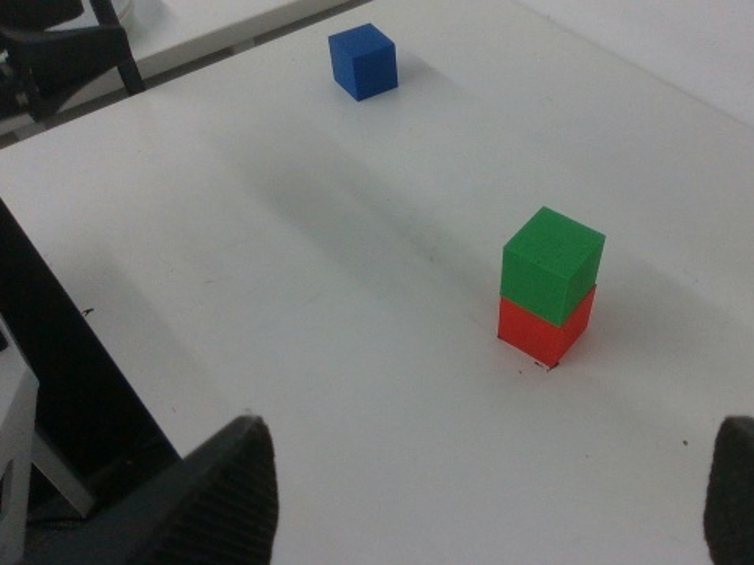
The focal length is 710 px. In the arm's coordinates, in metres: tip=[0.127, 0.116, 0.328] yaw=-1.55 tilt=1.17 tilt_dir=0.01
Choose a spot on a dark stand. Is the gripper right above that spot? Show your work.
Dark stand: pixel (46, 57)
Spot straight below the gripper: below the picture
Error right in the picture ≈ -0.231 m
Error up in the picture ≈ 0.310 m
Picture right, in the arm's axes = (cos(yaw), sin(yaw)) = (cos(-1.55), sin(-1.55)) = (0.021, -1.000)
Picture up, in the arm's axes = (-sin(yaw), cos(yaw)) = (1.000, 0.021)
Move = error right × picture right + error up × picture up = -0.231 × (0.021, -1.000) + 0.310 × (1.000, 0.021) = (0.305, 0.238) m
New position = tip + move = (0.127, 0.116) + (0.305, 0.238) = (0.432, 0.354) m
Length of the move = √(0.305² + 0.238²) = 0.387 m
Lined up (within 0.02 m)? 0.387 ≥ 0.02, so no
